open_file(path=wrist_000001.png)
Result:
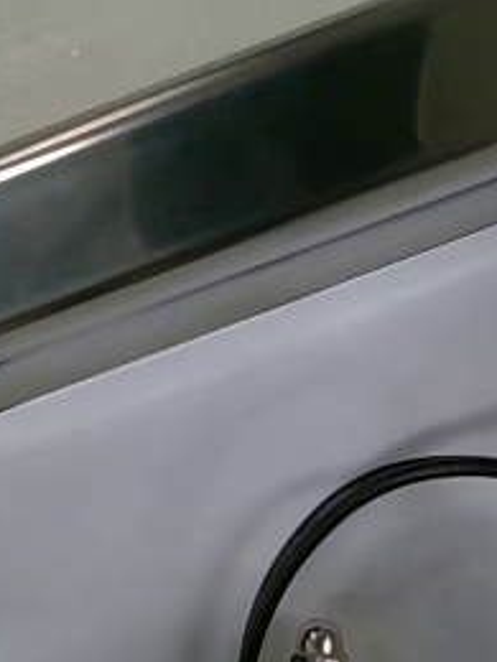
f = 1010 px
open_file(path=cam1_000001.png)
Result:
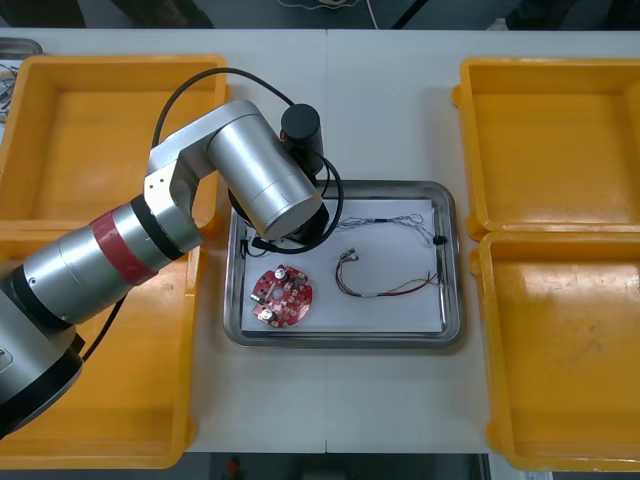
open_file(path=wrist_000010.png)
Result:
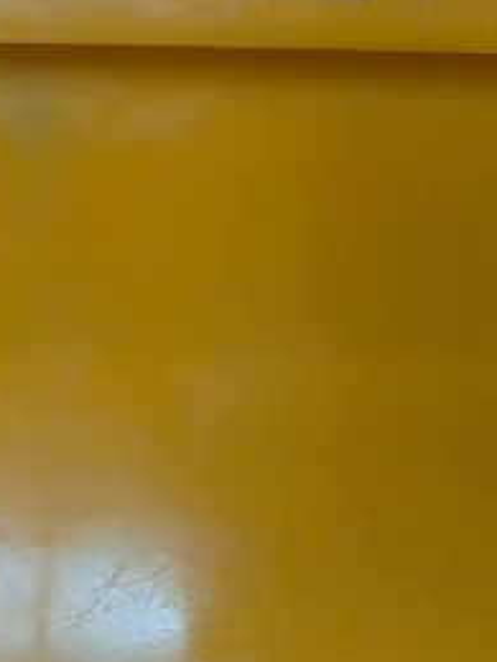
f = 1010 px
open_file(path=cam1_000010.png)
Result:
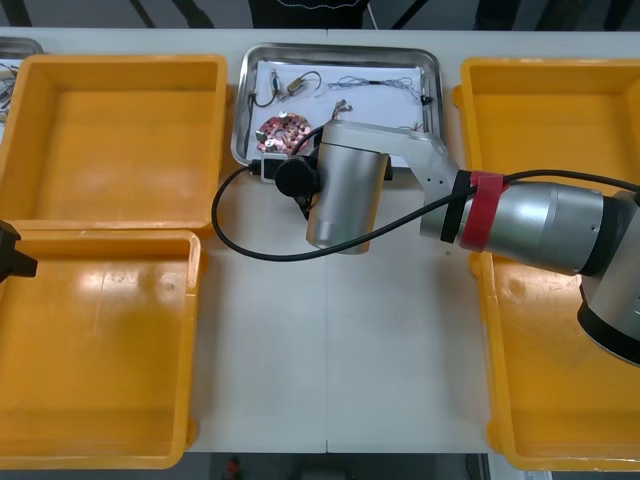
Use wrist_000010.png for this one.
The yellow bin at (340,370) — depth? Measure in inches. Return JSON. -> {"value_in": 10.1}
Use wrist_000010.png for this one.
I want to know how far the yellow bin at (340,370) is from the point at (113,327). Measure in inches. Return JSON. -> {"value_in": 2.3}
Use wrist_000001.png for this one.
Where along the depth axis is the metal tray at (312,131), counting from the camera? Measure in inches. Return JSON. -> {"value_in": 2.8}
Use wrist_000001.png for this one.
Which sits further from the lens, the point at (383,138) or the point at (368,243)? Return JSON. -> {"value": "point at (368,243)"}
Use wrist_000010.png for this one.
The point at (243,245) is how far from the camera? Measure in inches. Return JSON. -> {"value_in": 9.6}
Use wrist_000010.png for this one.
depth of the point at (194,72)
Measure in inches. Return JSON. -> {"value_in": 9.0}
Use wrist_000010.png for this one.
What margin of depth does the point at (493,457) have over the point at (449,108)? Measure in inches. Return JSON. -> {"value_in": 1.4}
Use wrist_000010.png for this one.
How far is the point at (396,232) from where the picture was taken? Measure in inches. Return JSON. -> {"value_in": 9.5}
